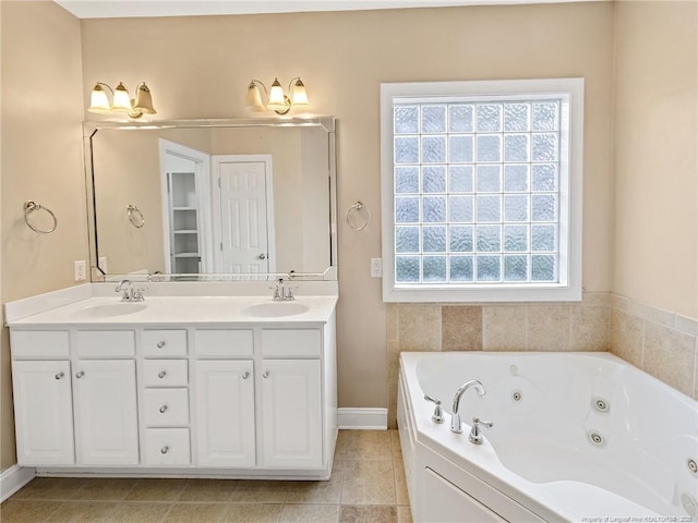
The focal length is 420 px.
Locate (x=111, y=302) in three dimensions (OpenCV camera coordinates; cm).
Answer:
(-148, 25, 259)

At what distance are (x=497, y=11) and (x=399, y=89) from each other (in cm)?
75

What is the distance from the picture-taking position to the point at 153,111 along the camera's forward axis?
2584 mm

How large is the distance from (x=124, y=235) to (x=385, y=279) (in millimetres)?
1716

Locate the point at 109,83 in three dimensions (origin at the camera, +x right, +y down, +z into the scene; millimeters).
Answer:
(-1529, -1139, 2652)

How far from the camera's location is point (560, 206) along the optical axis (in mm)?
2666

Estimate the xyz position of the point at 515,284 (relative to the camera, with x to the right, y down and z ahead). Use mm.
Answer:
(1067, 150, 2664)

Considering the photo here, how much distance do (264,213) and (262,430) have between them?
130cm

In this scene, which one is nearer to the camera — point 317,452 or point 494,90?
point 317,452

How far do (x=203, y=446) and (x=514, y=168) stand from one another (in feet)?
8.08

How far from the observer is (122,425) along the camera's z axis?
2109 millimetres

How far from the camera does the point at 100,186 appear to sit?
268 cm

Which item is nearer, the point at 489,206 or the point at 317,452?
the point at 317,452

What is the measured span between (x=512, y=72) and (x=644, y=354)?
1795 mm

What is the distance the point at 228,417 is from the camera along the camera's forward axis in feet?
6.85

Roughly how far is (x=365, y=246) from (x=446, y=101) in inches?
41.5

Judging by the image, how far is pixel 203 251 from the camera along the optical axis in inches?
106

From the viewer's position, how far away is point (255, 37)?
2.60 metres

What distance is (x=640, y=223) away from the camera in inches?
89.8

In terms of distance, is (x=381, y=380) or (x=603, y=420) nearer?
(x=603, y=420)

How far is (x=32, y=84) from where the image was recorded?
2252mm
